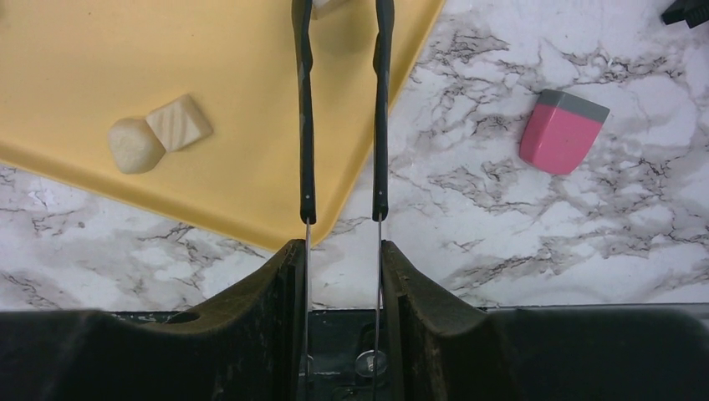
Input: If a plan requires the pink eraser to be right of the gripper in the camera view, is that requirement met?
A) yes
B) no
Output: A) yes
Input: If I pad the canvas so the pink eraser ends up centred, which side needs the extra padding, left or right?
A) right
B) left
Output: A) right
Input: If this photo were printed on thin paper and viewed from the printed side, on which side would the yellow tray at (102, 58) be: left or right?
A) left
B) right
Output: A) left
